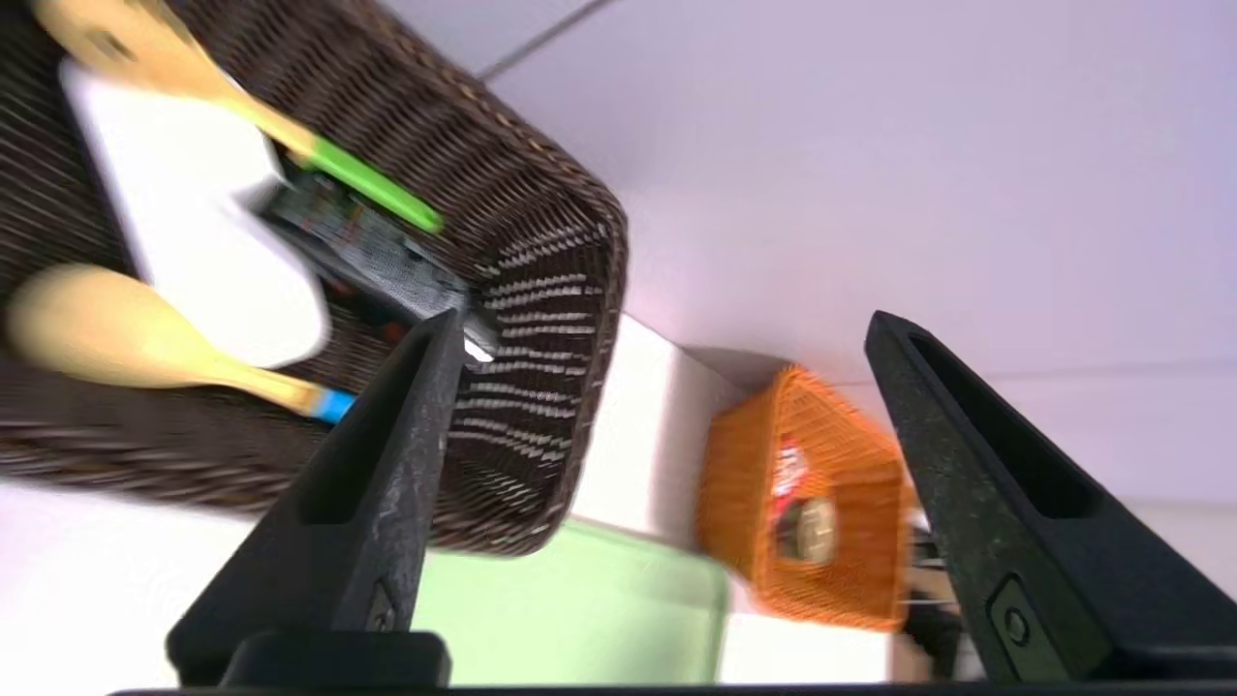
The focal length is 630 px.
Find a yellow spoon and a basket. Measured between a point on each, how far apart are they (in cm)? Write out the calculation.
Yellow spoon: at (97, 330), depth ≈ 23.3 cm
Basket: at (792, 407), depth ≈ 55.5 cm
Offset in the image plane ≈ 36.0 cm
Depth offset = 55.5 - 23.3 = 32.2 cm
Straight-line distance = √(offset in the image plane² + depth offset²) = √(36.0² + 32.2²) = 48.3 cm
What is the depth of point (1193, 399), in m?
0.419
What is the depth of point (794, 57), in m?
0.239
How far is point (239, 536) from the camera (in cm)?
29.3
